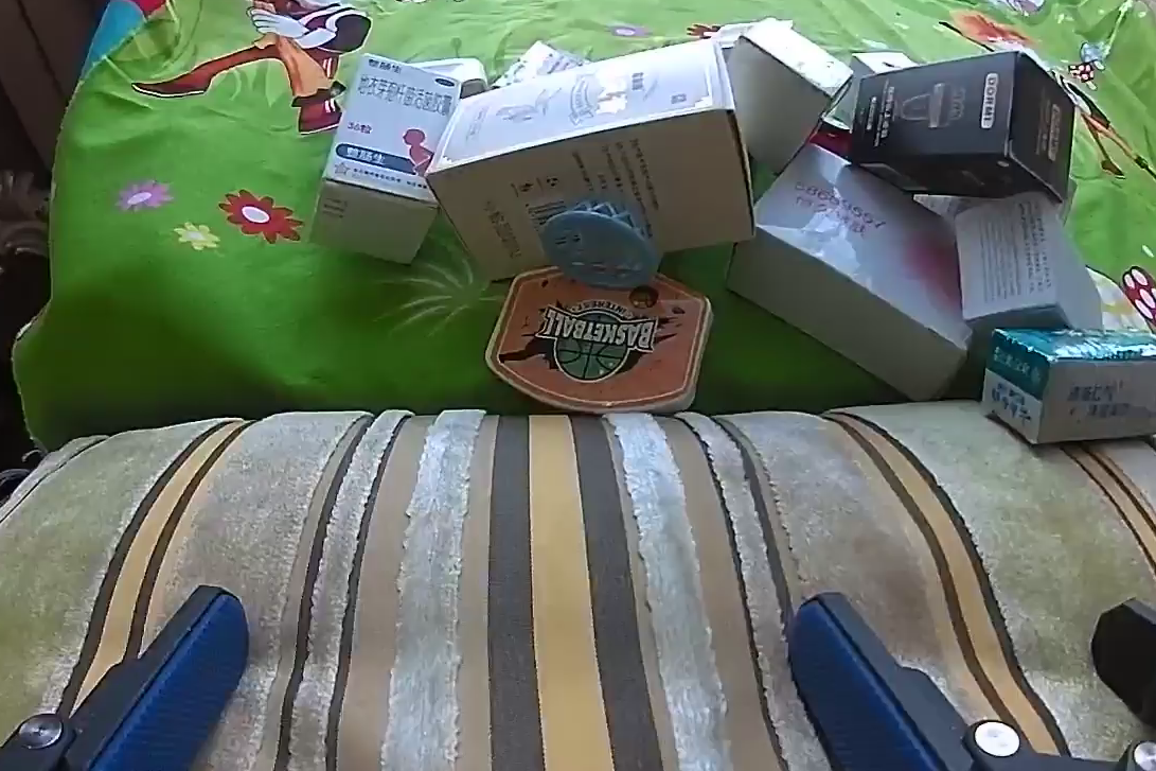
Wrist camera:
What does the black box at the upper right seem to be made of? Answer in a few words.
Cardboard or thick paper
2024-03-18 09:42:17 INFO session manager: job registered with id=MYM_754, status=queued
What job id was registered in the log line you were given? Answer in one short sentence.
The registered job id is MYM_754.
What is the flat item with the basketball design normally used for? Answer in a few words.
Resting a drink on
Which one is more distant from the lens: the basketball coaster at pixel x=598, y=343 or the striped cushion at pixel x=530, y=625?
the basketball coaster
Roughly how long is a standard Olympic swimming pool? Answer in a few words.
About 50 metres
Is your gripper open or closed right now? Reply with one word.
Open
